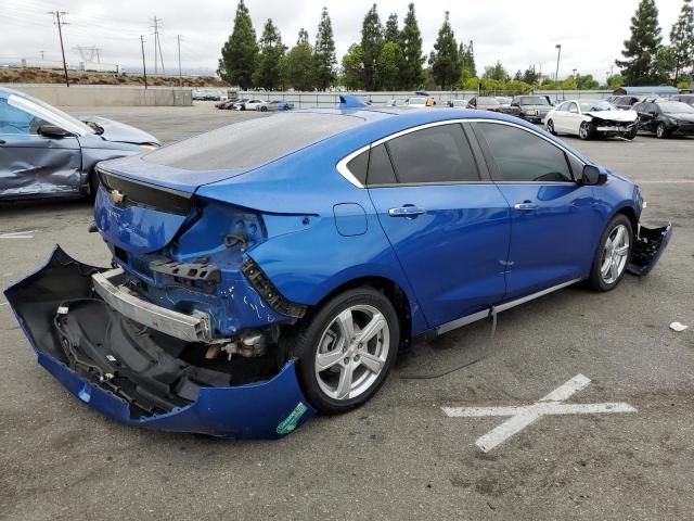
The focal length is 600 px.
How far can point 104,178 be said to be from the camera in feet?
11.2

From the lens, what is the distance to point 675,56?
71312 millimetres

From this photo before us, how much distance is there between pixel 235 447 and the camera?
292 cm

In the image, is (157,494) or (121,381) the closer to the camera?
(157,494)

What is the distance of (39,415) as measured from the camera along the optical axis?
10.5 ft

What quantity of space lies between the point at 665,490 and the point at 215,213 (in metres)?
2.36

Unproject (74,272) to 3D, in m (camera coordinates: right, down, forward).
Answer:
(-1.84, 0.08, 4.02)

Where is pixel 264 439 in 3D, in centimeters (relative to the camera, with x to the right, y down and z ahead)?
(-41, 87, 292)

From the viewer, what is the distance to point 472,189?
3.63m

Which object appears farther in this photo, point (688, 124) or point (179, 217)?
point (688, 124)

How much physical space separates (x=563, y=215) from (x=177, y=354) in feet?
9.21

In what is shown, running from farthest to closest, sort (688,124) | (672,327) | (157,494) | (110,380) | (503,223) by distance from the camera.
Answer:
(688,124) → (672,327) → (503,223) → (110,380) → (157,494)

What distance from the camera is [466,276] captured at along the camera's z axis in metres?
3.62

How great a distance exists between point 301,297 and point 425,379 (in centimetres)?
123

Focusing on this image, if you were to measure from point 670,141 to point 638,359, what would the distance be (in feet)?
63.6

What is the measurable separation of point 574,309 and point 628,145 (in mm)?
16171

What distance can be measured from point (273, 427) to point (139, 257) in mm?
1131

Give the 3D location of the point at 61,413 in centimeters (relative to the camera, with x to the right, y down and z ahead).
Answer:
(-154, 82, 321)

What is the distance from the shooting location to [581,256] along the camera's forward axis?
4621mm

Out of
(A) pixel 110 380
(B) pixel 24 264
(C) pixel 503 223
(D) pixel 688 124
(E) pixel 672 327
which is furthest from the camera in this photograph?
(D) pixel 688 124

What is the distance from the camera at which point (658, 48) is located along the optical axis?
70.1 meters

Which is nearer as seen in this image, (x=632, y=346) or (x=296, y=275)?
(x=296, y=275)

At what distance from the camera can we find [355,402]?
3.20m
